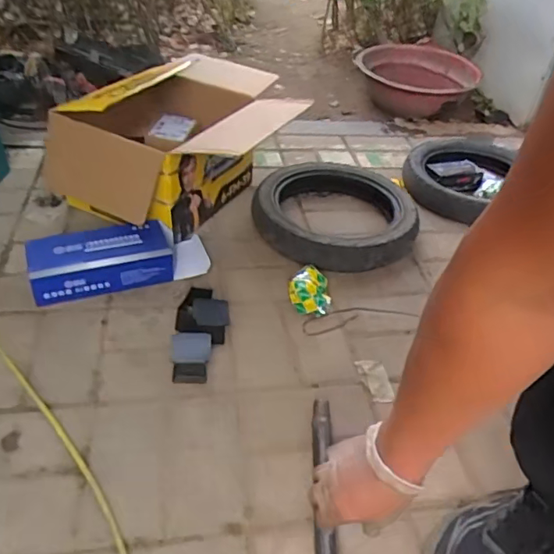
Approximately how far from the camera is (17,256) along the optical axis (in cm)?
95.0

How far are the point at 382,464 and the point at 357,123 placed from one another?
130.5 centimetres

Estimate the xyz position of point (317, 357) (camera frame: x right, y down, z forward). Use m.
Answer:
(0.066, 0.132, 0.838)

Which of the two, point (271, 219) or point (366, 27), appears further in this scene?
point (366, 27)

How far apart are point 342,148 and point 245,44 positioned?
89.5 cm

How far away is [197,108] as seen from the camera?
1.163 meters

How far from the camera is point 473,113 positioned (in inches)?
65.41

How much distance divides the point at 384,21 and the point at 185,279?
1700 mm

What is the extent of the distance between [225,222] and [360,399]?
0.517m

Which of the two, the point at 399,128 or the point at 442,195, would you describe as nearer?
the point at 442,195

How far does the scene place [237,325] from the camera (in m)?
0.861

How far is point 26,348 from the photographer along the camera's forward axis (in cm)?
77.6

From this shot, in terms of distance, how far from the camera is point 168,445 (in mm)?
679

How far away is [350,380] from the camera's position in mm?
802

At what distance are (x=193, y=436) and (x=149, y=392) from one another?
10.0cm

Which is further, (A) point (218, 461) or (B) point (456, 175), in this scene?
(B) point (456, 175)

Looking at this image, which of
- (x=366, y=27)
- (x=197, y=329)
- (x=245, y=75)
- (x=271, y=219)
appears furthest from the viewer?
(x=366, y=27)

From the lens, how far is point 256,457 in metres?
0.687

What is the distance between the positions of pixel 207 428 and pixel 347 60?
1782 millimetres

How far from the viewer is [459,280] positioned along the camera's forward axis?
0.291 metres

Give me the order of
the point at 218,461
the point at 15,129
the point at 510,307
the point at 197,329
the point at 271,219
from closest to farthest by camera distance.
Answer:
the point at 510,307 → the point at 218,461 → the point at 197,329 → the point at 271,219 → the point at 15,129

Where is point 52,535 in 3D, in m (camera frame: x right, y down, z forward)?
(-0.256, 0.295, 0.583)

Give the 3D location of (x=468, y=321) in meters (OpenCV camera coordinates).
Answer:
(0.113, 0.026, 0.302)
